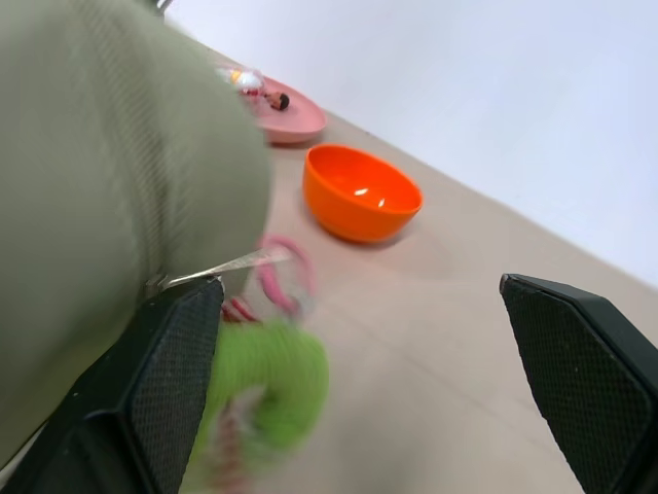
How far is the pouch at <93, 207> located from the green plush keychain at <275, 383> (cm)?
Just about 6.3 cm.

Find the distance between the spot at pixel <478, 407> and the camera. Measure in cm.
I'd estimate 24.0 cm.

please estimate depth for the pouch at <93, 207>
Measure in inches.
Roughly 2.9 in from the viewpoint.

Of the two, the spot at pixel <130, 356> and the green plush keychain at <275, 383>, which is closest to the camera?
The nearer one is the spot at pixel <130, 356>.

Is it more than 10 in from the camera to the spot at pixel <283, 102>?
Yes.

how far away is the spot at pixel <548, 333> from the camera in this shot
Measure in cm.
About 8.1 cm from the camera.

